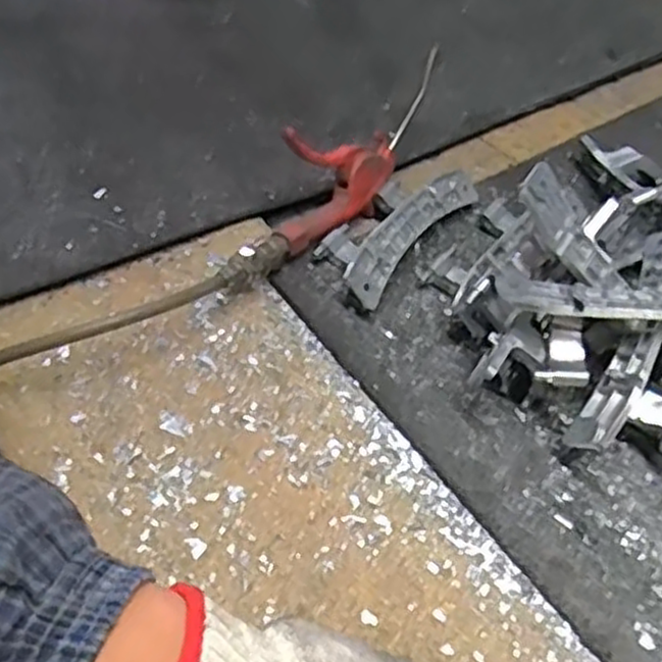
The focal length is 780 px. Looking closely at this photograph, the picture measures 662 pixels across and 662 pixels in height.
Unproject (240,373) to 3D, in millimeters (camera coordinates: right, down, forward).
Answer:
(-57, 27, 487)

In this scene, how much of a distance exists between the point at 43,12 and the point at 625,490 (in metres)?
0.68

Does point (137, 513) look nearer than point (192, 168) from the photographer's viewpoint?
Yes

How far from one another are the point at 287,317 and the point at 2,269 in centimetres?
19.4

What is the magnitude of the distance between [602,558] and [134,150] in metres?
0.45

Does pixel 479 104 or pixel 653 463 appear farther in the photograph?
pixel 479 104

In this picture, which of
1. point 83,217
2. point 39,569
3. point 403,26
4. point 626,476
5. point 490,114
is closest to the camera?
point 39,569

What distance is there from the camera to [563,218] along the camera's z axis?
0.46 m

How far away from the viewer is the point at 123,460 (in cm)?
44.1

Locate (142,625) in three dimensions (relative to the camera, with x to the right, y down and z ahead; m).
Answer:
(-0.061, 0.096, 0.252)

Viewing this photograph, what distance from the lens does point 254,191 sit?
23.39 inches

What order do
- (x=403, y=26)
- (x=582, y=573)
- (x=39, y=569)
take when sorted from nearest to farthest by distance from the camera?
(x=39, y=569), (x=582, y=573), (x=403, y=26)

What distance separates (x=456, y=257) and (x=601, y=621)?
268 millimetres

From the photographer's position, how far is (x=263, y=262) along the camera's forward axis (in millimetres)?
518

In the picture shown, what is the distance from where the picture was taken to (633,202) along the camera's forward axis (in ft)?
1.68

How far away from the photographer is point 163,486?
431 mm

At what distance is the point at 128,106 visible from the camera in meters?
0.65

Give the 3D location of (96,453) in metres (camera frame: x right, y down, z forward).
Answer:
(-0.133, 0.070, 0.442)

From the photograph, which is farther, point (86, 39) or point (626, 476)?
point (86, 39)

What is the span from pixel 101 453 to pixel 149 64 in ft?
1.31

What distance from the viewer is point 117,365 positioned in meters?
0.49

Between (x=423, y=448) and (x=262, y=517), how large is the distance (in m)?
0.10

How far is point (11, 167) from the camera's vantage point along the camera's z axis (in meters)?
0.59
